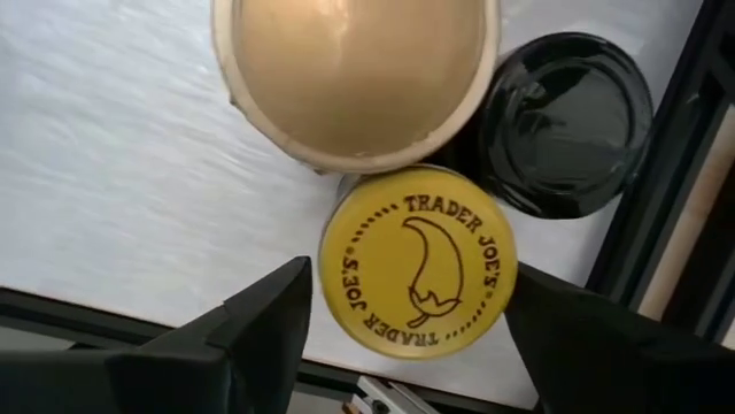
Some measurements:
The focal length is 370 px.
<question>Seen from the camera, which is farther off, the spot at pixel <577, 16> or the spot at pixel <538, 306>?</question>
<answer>Between the spot at pixel <577, 16> and the spot at pixel <538, 306>, the more distant from the lens is the spot at pixel <577, 16>.</answer>
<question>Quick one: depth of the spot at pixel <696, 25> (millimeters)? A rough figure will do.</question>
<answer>The spot at pixel <696, 25> has a depth from the camera of 185 millimeters.</answer>
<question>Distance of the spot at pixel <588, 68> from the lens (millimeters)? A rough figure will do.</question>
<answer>From the lens, the spot at pixel <588, 68> is about 82 millimeters away.</answer>
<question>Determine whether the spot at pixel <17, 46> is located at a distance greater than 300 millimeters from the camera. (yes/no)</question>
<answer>No</answer>
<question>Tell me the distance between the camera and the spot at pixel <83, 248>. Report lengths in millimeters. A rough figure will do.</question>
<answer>The distance between the lens and the spot at pixel <83, 248> is 189 millimeters.</answer>
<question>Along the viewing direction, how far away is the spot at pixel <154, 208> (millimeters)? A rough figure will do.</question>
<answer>The distance from the camera to the spot at pixel <154, 208> is 188 millimeters.</answer>
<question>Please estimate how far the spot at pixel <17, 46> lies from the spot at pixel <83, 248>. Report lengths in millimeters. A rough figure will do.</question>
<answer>Measured in 3D, the distance from the spot at pixel <17, 46> to the spot at pixel <83, 248> is 98 millimeters.</answer>
